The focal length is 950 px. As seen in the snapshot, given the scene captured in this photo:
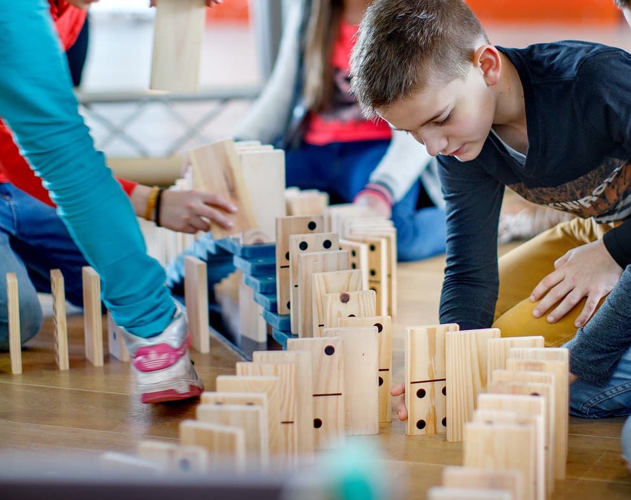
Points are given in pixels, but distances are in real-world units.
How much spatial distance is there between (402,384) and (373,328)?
0.44 feet

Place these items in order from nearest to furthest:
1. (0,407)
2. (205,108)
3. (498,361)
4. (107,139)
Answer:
(498,361) → (0,407) → (107,139) → (205,108)

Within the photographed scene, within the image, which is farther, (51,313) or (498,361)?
(51,313)

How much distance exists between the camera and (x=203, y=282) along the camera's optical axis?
1.88 m

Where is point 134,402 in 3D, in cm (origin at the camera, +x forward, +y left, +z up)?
(158, 30, -25)

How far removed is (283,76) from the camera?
2689mm

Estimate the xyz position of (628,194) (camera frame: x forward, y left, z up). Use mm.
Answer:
(1600, -531, 94)

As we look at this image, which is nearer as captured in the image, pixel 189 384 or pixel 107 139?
pixel 189 384

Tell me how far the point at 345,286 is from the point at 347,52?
1216mm

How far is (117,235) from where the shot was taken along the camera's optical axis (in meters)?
1.43

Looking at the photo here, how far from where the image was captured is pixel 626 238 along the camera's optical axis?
5.01 ft

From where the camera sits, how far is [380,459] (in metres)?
1.31

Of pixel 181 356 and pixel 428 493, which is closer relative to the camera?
pixel 428 493

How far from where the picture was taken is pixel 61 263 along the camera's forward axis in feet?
7.10

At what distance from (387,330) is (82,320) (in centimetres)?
91

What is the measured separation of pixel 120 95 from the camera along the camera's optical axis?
3617mm

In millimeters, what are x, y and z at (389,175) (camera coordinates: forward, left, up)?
(2375, -186, 187)

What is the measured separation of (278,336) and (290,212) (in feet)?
1.81

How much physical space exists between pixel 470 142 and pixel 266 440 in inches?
22.7

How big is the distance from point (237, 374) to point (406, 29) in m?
0.55

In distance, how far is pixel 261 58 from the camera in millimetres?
3932

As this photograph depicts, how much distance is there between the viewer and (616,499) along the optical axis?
1182 mm

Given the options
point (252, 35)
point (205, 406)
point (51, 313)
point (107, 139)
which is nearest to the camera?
point (205, 406)
